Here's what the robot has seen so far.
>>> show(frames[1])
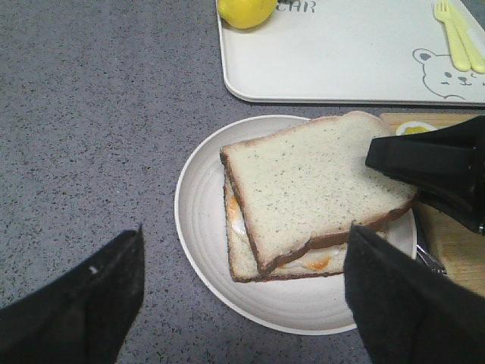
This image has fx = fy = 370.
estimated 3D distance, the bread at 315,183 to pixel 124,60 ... 0.27 metres
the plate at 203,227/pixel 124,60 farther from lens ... Pixel 124,60
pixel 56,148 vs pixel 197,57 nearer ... Pixel 56,148
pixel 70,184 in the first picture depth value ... 0.32 metres
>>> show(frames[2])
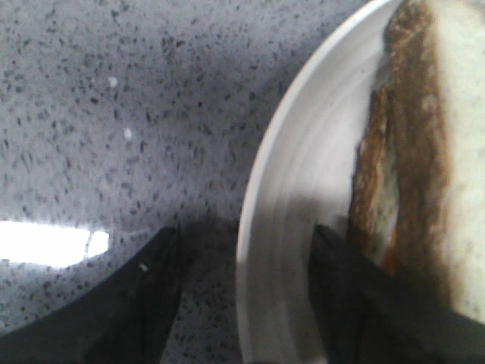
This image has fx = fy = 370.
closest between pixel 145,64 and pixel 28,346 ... Pixel 28,346
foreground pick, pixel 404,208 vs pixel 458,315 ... Pixel 458,315
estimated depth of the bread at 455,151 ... 0.10 metres
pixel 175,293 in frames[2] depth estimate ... 0.11 metres
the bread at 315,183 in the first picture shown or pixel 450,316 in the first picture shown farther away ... The bread at 315,183 in the first picture shown
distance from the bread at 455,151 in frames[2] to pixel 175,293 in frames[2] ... 0.09 metres
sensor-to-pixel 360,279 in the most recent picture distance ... 0.08 metres
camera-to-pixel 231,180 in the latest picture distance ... 0.13 metres
